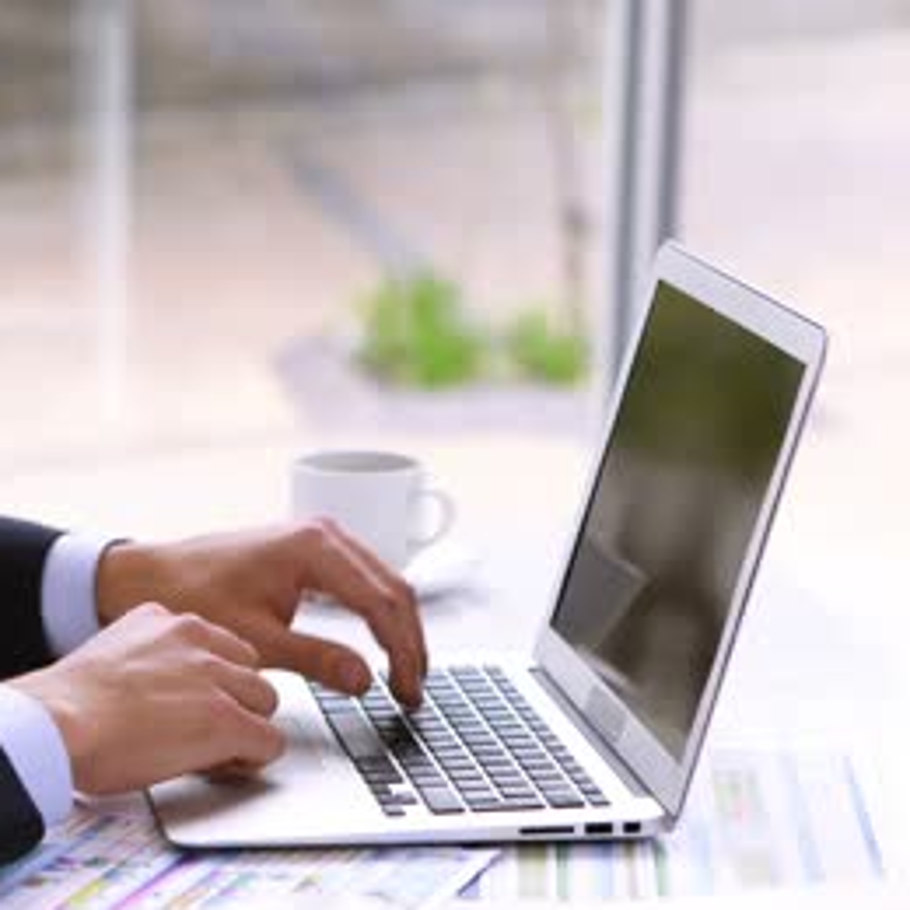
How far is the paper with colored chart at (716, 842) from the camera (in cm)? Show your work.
Edge pixels: (466, 890), (882, 855)
Real size ~ 18.6 cm
Size in the image = sqrt((882 - 466)**2 + (890 - 855)**2) = 417 px
Focal length ~ 4680 px
Depth = focal length * real size / size in the image = 4680 * 18.6 / 417 = 208.7 cm
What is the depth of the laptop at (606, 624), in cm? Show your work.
Edge pixels: (722, 270), (176, 846)
Real size ~ 36.6 cm
Size in the image = sqrt((722 - 176)**2 + (846 - 270)**2) = 794 px
Depth = focal length * real size / size in the image = 4680 * 36.6 / 794 = 215.7 cm
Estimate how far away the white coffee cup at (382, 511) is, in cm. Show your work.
Edge pixels: (297, 458), (445, 535)
Real size ~ 8.9 cm
Size in the image = sqrt((445 - 297)**2 + (535 - 458)**2) = 167 px
Depth = focal length * real size / size in the image = 4680 * 8.9 / 167 = 249.4 cm
